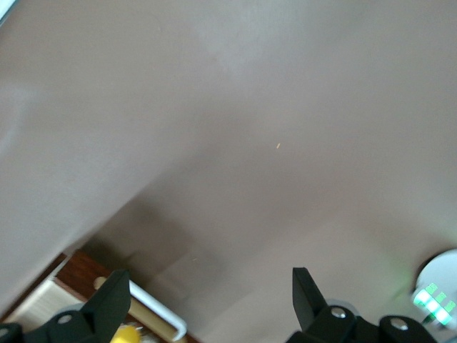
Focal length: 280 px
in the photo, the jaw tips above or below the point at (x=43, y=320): Above.
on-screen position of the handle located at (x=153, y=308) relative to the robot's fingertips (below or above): Below.
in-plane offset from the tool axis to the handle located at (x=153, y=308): Left: 120 mm and down: 213 mm.
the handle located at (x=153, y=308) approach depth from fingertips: 295 mm.
